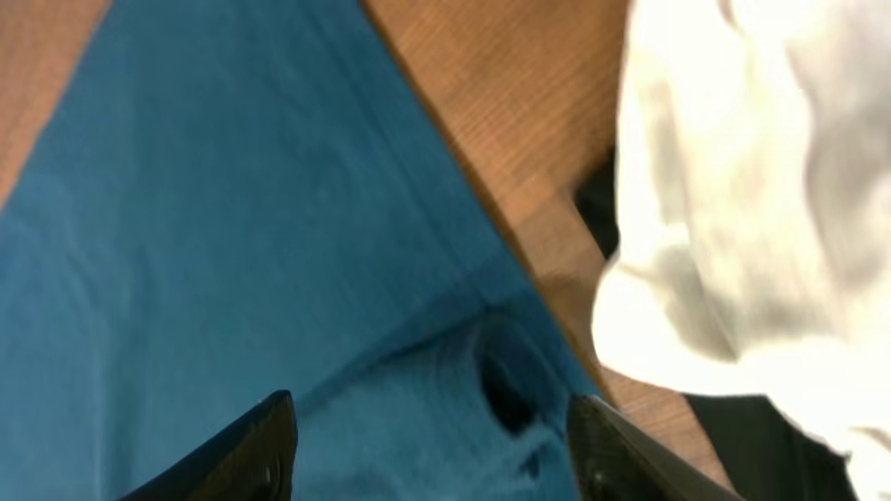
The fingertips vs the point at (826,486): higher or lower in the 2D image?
Higher
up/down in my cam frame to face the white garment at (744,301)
Up
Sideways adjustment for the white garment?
0.066 meters to the right
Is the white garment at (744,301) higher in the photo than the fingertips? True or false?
True
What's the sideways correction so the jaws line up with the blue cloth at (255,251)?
0.088 meters to the left
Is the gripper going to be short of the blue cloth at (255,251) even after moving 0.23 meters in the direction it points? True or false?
False
